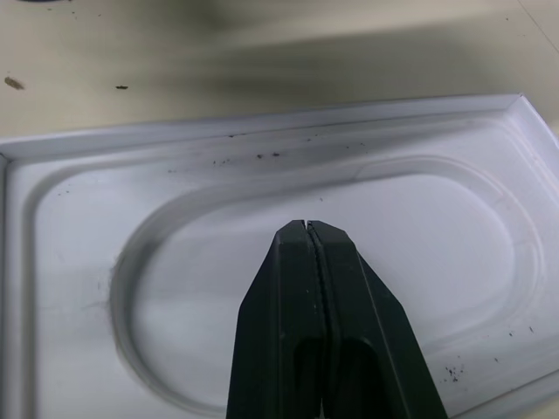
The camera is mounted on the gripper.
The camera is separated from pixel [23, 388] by 8 cm.
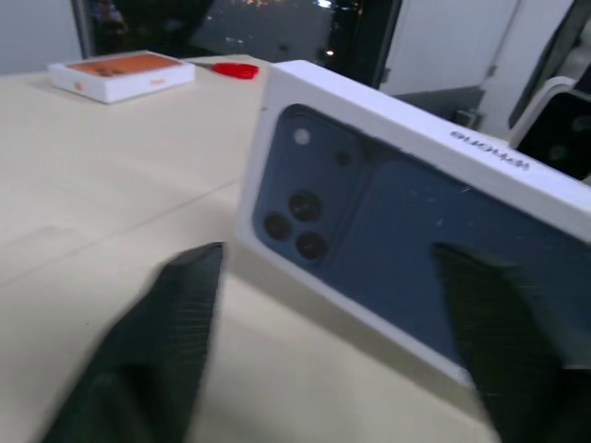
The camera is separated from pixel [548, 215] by 12 cm.
